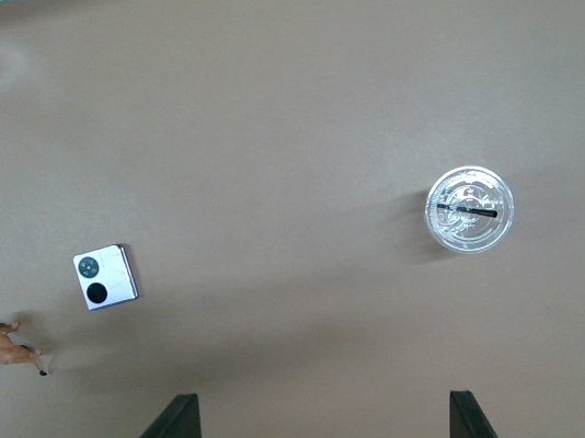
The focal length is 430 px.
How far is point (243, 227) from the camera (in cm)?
62.7
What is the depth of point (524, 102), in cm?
59.0
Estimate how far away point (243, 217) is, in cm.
62.5
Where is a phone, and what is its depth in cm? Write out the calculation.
Pixel: (105, 276)
Endpoints: (97, 250), (114, 304)
Size in pixels = sqrt((114 - 97)^2 + (304 - 250)^2) = 57 px
Actual size: about 8.6 cm
Depth = focal length * actual size / size in pixels = 430 * 8.6 / 57 = 64.9 cm
